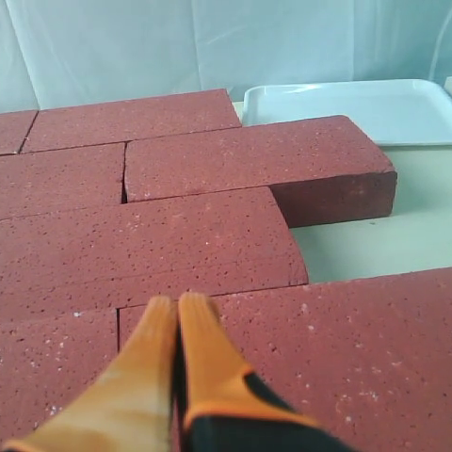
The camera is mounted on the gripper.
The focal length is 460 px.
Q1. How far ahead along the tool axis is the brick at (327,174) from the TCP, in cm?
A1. 28.0 cm

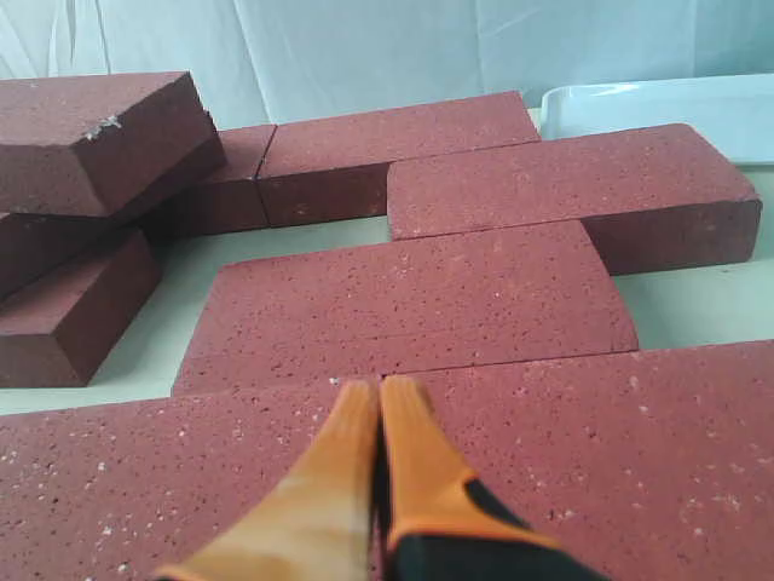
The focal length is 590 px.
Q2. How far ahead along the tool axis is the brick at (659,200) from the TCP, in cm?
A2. 26.9 cm

